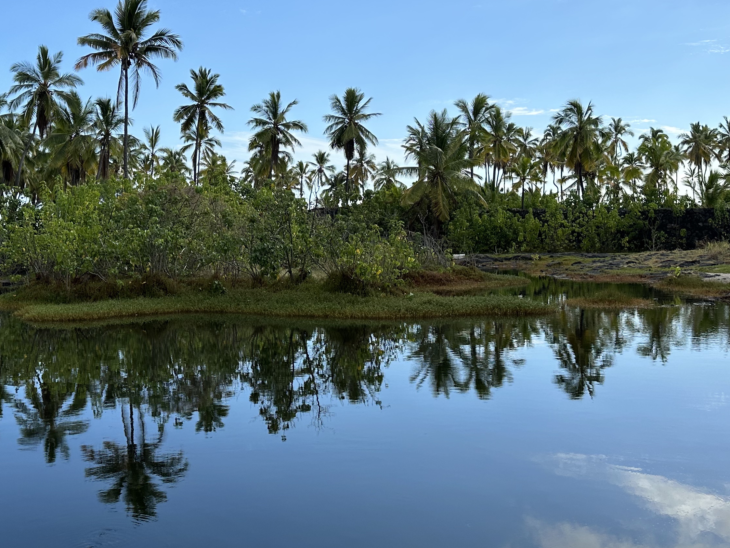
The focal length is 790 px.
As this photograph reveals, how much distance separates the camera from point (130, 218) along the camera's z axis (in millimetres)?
27062

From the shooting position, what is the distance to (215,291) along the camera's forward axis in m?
27.1

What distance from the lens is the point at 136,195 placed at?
1103 inches

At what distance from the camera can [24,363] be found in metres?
15.9

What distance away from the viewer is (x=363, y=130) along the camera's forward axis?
5412 cm

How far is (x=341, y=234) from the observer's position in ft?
93.8

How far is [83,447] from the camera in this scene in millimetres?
9933

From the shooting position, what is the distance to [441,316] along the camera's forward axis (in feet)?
81.0

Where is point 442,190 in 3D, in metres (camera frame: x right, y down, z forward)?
(5.07, -5.62, 53.93)

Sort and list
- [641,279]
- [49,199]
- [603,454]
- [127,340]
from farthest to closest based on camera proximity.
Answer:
[641,279] > [49,199] > [127,340] > [603,454]

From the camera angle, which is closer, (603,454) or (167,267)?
(603,454)

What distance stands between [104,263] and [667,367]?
18.7m

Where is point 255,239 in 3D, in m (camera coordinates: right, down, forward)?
(-3.88, -1.22, 27.62)

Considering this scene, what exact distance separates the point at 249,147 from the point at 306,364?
4233 cm

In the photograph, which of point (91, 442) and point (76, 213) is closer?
point (91, 442)

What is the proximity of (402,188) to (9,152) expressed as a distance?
2903cm

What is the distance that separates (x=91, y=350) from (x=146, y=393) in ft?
16.3

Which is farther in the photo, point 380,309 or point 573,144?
point 573,144

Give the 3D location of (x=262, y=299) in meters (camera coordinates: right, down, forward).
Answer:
(-3.41, 0.84, 25.72)

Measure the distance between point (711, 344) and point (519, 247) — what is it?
3605 centimetres

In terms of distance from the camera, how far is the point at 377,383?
14601mm

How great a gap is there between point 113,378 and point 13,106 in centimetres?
3972

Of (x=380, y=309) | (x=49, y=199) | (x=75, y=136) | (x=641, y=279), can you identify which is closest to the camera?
(x=380, y=309)
